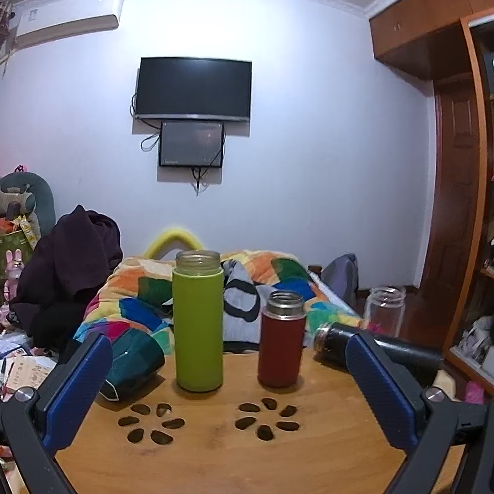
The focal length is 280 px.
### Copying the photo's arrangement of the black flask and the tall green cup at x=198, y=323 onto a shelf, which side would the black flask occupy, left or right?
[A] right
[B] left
A

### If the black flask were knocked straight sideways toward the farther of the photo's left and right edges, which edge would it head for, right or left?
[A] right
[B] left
B

